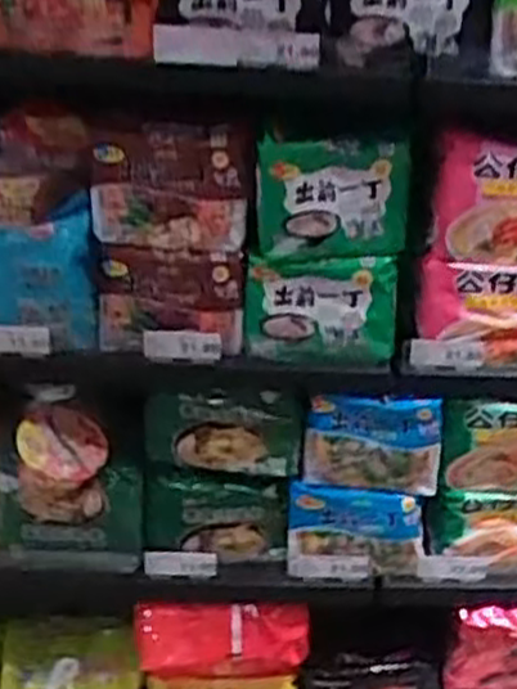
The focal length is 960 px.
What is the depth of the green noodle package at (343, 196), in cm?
108.6
